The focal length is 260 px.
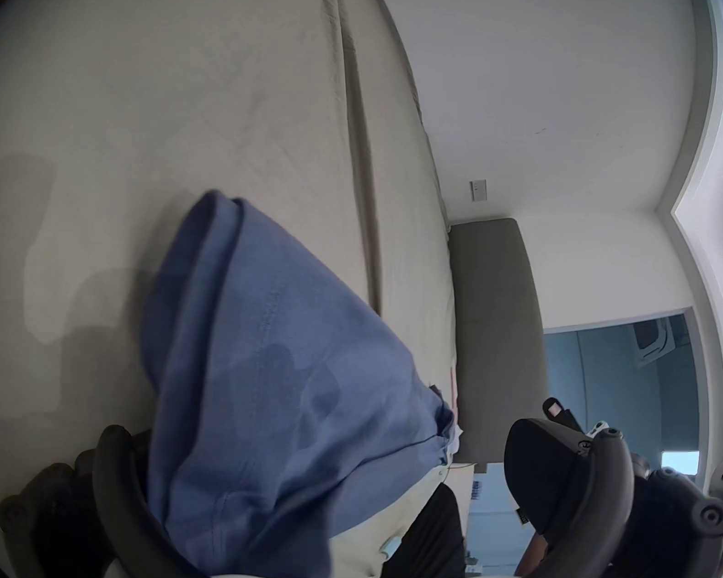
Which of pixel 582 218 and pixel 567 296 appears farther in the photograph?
pixel 582 218

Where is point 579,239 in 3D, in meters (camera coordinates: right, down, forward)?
(1.470, -0.349, 1.334)

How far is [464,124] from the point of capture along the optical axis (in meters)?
1.112

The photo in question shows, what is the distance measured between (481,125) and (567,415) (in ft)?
4.426

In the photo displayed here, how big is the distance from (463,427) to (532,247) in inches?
47.34

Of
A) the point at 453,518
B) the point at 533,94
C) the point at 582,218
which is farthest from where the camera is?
the point at 582,218

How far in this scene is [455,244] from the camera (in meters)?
1.641

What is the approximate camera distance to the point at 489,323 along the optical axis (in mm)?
1291

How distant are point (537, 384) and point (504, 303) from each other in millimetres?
486

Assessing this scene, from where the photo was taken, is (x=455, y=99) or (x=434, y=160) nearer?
(x=455, y=99)

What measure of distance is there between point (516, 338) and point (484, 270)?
46.7cm

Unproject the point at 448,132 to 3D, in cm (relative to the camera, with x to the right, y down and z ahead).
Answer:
(45.7, -83.2, 117.4)

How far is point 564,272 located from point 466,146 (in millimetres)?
974

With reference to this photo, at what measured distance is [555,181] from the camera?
1.260m

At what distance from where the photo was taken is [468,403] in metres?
1.123

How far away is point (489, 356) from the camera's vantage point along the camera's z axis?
1201mm

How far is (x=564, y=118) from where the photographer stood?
35.31 inches

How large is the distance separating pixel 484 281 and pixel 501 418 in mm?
778

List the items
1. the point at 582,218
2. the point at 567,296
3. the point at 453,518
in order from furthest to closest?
the point at 582,218, the point at 567,296, the point at 453,518

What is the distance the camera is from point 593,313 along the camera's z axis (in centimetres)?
111.8

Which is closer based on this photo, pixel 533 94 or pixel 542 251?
pixel 533 94

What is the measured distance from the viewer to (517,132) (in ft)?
3.503

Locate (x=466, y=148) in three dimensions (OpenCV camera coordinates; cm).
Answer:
(57.6, -78.4, 123.9)
